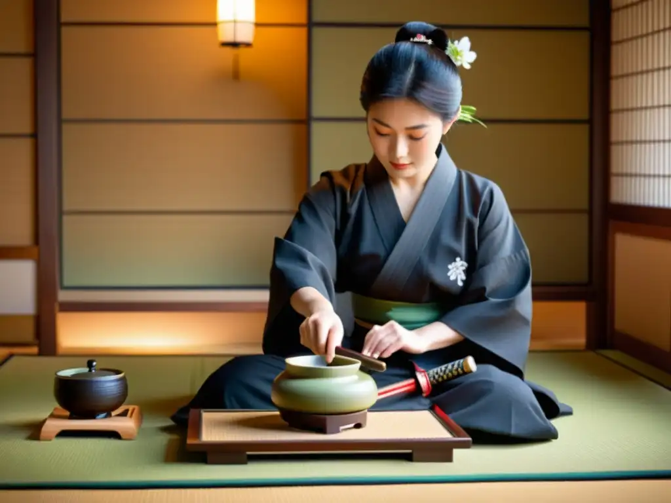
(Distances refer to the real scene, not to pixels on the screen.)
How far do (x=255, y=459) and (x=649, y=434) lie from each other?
48.9 inches

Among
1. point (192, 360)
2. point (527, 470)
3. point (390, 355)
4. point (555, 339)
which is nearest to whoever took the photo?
point (527, 470)

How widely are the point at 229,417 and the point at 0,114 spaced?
9.06 feet

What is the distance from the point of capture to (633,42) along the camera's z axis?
4.95 m

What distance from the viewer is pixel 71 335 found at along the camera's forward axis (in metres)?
5.28

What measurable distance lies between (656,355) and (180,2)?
280cm

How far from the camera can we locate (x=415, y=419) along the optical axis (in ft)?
9.76

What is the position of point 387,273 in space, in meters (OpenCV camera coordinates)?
(0.16, 0.07, 3.26)

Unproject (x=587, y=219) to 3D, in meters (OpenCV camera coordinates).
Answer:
(1.27, -0.16, 5.30)

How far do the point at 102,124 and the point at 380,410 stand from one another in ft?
8.95

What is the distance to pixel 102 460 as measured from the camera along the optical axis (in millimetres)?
2818

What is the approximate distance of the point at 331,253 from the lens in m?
3.30

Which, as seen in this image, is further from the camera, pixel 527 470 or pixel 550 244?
pixel 550 244

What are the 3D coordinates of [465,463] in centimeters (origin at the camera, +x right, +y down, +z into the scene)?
(34, 56, 279)

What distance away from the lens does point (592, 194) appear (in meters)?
5.27

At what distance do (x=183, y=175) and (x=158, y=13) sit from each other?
799mm

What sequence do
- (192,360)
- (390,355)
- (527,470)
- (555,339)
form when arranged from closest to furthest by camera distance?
1. (527,470)
2. (390,355)
3. (192,360)
4. (555,339)

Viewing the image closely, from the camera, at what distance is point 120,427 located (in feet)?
10.1

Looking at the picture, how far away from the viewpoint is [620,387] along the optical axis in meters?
4.04

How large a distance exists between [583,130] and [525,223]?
0.55 m

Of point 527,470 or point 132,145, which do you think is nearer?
point 527,470

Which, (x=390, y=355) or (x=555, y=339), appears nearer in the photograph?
(x=390, y=355)

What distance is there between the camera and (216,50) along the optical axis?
206 inches
